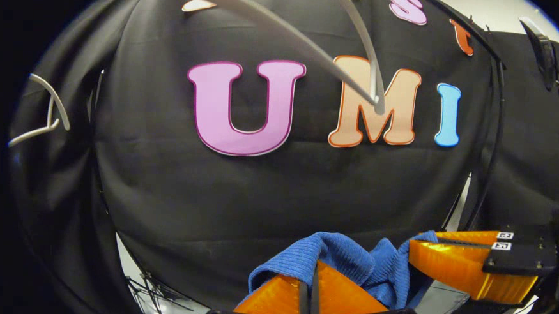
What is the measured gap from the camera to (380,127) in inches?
20.63

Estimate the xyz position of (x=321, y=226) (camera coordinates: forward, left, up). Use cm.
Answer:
(59.0, -12.7, -24.5)

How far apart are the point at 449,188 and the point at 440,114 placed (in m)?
0.35

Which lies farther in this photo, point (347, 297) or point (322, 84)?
point (322, 84)

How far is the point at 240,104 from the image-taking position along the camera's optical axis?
1.635ft

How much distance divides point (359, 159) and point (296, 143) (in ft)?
0.63

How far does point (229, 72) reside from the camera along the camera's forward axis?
1.553 ft

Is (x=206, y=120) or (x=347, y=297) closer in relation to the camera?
(x=347, y=297)

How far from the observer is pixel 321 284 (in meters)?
0.10

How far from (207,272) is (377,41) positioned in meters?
1.02

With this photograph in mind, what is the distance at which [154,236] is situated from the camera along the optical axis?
530 mm

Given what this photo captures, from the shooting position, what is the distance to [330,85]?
50.3 cm

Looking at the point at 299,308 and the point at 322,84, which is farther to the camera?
the point at 322,84

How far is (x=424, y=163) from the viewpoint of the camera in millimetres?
582

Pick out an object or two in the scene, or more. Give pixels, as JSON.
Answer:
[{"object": "white hanger", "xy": [293, 30]}]

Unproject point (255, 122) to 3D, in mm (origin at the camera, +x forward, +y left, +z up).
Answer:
(512, 62, 101)

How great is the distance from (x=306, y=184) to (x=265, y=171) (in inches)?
4.85

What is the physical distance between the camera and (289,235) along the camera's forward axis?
584 millimetres
